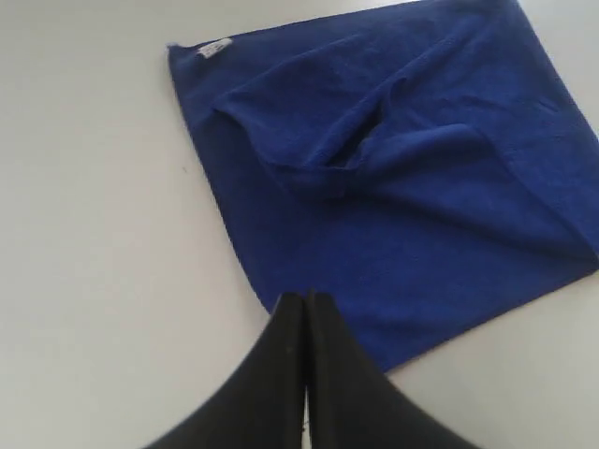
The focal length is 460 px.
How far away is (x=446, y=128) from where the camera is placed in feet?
1.243

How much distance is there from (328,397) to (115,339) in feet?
0.844

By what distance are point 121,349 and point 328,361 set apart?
0.247m

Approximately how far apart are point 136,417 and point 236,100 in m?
0.231

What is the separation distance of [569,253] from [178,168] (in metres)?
0.307

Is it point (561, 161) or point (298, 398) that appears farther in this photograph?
point (561, 161)

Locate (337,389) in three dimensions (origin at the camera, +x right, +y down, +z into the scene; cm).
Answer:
(0.6, 3.0, 7.4)

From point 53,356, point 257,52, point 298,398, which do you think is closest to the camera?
point 298,398

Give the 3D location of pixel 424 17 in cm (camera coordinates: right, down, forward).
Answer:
(11.7, -17.3, 43.0)

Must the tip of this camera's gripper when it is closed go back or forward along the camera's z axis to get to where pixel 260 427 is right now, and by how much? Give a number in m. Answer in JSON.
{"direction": "back", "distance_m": 0.056}

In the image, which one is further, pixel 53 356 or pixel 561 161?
pixel 561 161

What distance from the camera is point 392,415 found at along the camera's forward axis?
6.6cm

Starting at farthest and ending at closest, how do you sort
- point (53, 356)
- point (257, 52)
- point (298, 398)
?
1. point (257, 52)
2. point (53, 356)
3. point (298, 398)

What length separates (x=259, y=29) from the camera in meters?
0.405

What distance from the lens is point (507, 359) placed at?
1.072 feet

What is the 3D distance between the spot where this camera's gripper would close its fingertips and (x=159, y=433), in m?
0.207

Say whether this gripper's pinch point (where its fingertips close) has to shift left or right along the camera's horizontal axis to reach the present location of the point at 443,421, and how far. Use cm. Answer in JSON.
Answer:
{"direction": "right", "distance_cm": 9.4}

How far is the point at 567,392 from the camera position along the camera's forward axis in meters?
0.325

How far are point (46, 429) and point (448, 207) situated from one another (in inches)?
12.05

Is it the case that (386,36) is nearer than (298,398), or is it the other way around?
(298,398)

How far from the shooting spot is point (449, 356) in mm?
321

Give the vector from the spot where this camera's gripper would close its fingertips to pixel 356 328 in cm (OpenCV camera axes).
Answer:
(3.8, 5.4, 19.5)

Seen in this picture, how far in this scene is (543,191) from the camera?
0.380 meters

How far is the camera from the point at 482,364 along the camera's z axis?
323 mm

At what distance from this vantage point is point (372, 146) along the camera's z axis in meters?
0.361

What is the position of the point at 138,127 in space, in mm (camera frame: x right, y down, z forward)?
(-122, -58, 354)

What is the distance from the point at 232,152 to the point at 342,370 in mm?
288
